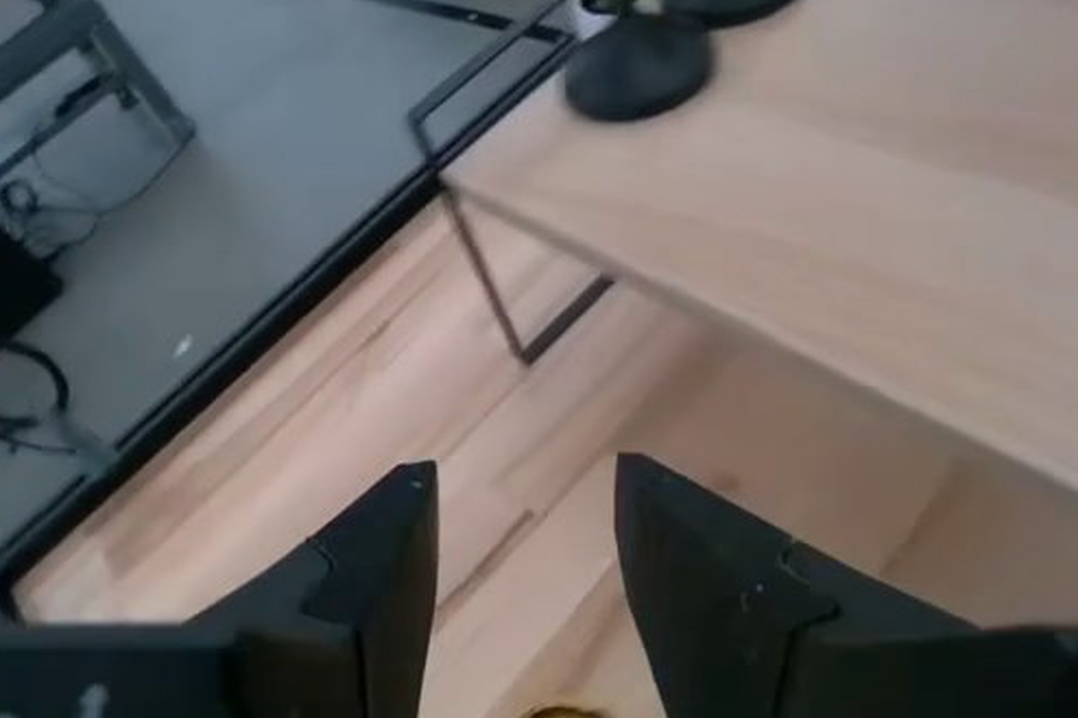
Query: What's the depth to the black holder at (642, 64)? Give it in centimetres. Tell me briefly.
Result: Roughly 29.7 cm from the viewpoint.
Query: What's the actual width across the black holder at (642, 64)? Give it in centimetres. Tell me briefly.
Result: 6.2 cm, roughly.
